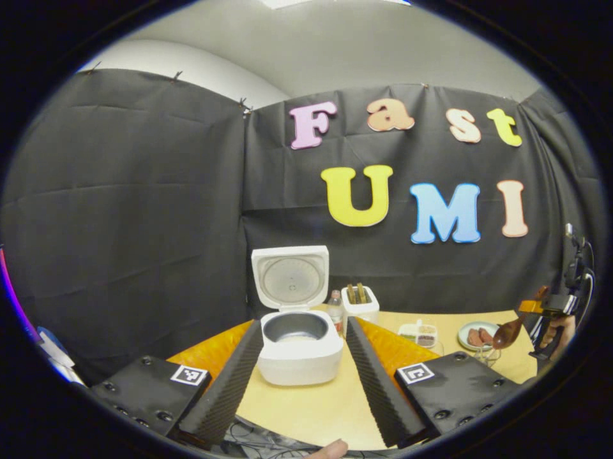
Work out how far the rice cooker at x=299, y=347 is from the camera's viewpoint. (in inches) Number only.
18.7
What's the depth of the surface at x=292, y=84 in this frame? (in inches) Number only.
93.1
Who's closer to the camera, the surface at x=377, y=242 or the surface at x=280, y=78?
surface at x=377, y=242
